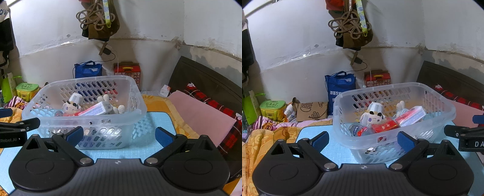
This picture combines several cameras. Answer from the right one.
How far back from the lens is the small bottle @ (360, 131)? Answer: approx. 29.4 cm
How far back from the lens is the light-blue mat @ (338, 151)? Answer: approx. 29.5 cm
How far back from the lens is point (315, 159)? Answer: approx. 6.4 cm
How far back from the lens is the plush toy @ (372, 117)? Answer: approx. 30.5 cm
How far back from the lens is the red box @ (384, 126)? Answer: approx. 27.1 cm
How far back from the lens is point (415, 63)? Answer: approx. 114.7 cm
